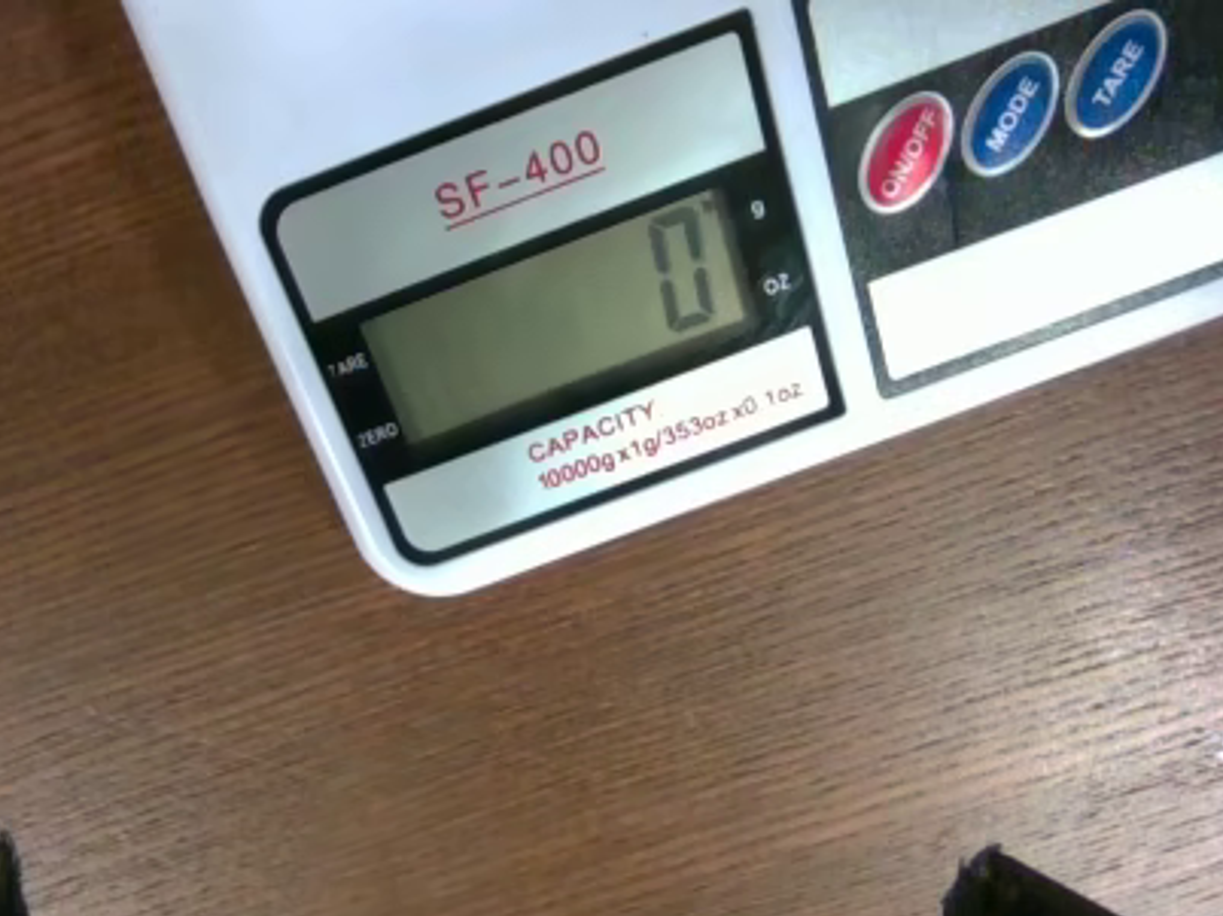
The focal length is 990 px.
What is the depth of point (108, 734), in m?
0.171
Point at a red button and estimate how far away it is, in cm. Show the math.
Pixel: (908, 150)
Opposite edges: (871, 135), (939, 169)
Size in pixels = sqrt((939 - 871)^2 + (169 - 135)^2) = 76 px
Physical size: about 1.1 cm
Depth = focal length * physical size / size in pixels = 990 * 1.1 / 76 = 14.3 cm
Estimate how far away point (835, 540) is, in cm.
16.6
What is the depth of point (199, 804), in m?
0.174
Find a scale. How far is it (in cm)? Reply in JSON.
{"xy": [658, 244], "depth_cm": 13.6}
